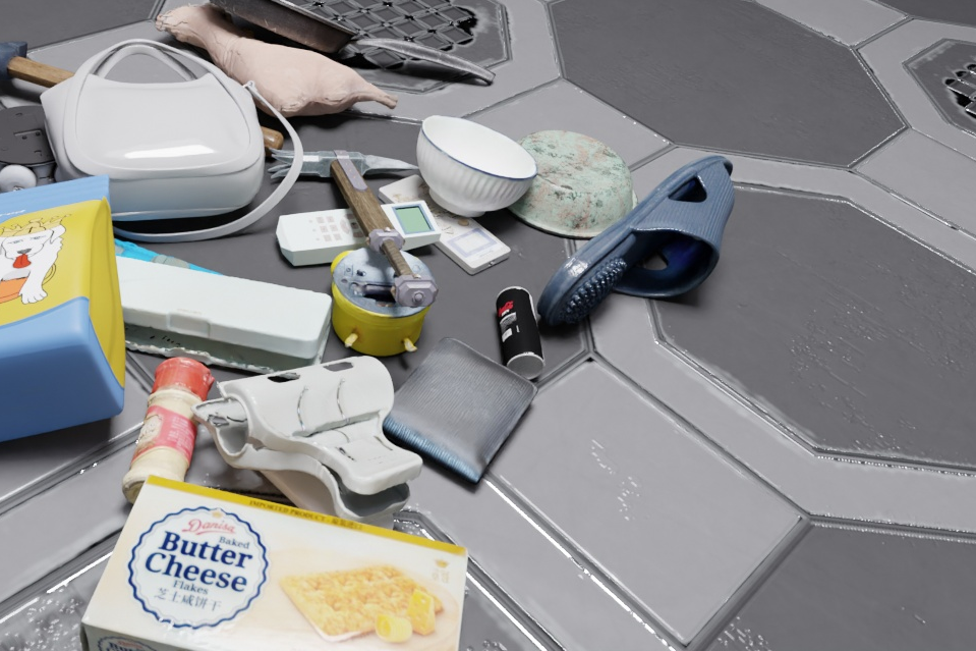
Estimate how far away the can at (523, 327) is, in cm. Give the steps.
Edges: (514, 286), (528, 380)
True span across the line of sight ≈ 7.8 cm
Apparent span = √((528 − 514)² + (380 − 286)²) = 95 px
Focal length ≈ 930 px
Depth = focal length × true span / apparent span = 930 × 7.8 / 95 = 76.4 cm
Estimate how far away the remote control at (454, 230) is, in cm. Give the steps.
Edges: (394, 181), (493, 265)
True span across the line of sight ≈ 12.2 cm
Apparent span = √((493 − 394)² + (265 − 181)²) = 130 px
Depth = focal length × true span / apparent span = 930 × 12.2 / 130 = 87.3 cm
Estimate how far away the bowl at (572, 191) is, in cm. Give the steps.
Edges: (511, 205), (635, 205)
True span across the line of sight ≈ 12.6 cm
Apparent span = 635 − 511 = 124 px
Depth = focal length × true span / apparent span = 930 × 12.6 / 124 = 94.5 cm
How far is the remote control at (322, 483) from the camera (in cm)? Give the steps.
Edges: (255, 454), (409, 497)
True span across the line of sight ≈ 11.1 cm
Apparent span = √((409 − 255)² + (497 − 454)²) = 160 px
Depth = focal length × true span / apparent span = 930 × 11.1 / 160 = 64.5 cm
